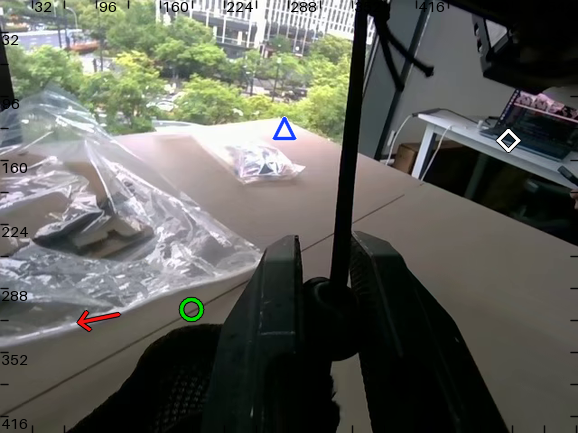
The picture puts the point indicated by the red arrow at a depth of 22 cm.
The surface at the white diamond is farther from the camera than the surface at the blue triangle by 45 cm.
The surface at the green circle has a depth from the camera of 25 cm.
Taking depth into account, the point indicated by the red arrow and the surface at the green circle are 7 cm apart.
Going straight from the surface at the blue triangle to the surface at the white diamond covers 88 cm.
